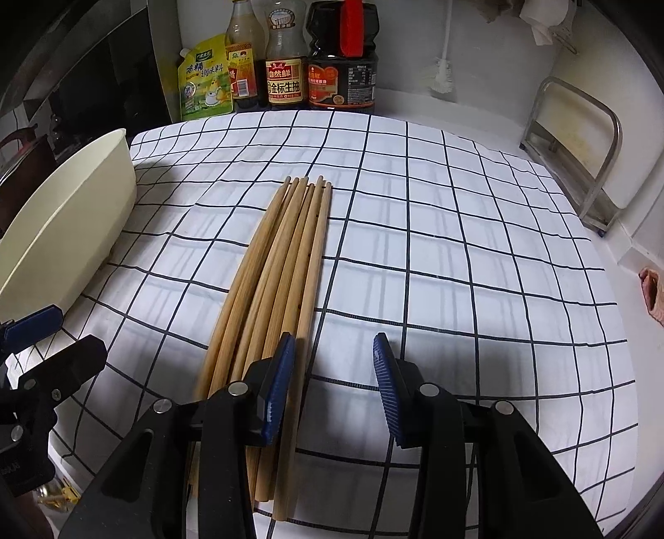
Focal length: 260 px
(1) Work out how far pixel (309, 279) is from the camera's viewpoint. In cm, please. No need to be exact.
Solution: It's about 15 cm away.
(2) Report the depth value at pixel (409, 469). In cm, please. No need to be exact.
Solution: Pixel (409, 469) sits about 10 cm away.
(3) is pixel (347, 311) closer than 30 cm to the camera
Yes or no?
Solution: Yes.
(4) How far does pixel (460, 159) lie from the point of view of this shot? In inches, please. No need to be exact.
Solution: About 10 in from the camera.
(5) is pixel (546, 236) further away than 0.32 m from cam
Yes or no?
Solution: No.
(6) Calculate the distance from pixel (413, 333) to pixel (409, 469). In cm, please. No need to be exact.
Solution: Roughly 8 cm.
